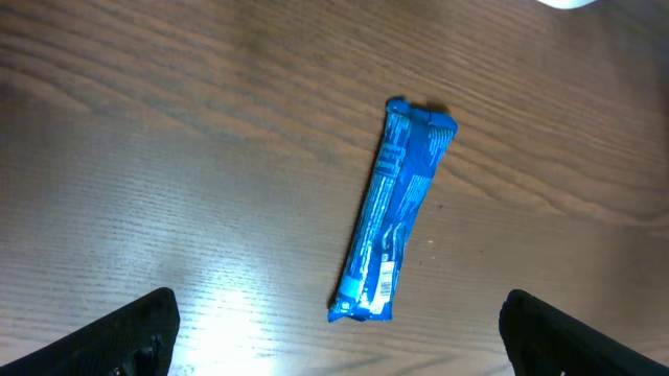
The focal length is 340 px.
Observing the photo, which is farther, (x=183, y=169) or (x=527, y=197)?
(x=527, y=197)

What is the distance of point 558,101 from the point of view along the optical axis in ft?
1.090

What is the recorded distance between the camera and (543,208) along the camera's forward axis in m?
0.357

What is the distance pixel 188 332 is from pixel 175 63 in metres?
0.214

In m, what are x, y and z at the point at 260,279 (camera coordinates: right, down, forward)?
(-0.065, 0.077, 0.289)

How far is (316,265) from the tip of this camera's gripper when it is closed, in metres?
0.209

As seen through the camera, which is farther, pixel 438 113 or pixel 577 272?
pixel 577 272

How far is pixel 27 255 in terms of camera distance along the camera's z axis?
238 millimetres

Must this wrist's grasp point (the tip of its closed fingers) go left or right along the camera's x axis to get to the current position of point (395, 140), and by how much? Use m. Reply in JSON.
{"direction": "right", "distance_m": 0.048}

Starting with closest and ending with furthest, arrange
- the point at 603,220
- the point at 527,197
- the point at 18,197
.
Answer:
the point at 18,197, the point at 527,197, the point at 603,220

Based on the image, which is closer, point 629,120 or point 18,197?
point 18,197

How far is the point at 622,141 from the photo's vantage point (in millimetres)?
367

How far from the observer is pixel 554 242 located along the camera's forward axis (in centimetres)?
37.3

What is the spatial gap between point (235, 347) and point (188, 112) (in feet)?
0.666

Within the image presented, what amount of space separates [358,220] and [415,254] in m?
0.071

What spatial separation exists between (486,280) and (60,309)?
381 millimetres

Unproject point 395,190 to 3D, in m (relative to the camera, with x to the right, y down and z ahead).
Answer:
(0.047, 0.001, 0.277)

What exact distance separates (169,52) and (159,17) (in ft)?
0.075

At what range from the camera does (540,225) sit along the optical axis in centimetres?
36.1

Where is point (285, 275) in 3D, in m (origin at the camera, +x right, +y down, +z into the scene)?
(-0.045, 0.075, 0.295)

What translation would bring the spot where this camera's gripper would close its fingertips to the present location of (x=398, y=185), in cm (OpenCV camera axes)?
(5.1, -3.7, 18.1)

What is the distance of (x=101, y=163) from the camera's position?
237mm

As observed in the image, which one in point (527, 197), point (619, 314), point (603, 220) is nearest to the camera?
point (527, 197)

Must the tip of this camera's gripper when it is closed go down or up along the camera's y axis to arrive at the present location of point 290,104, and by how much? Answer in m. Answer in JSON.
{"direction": "up", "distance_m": 0.099}

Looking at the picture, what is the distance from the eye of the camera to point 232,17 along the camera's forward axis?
0.239 m

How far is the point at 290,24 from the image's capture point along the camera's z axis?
25.0cm

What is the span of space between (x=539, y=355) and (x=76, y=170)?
282 millimetres
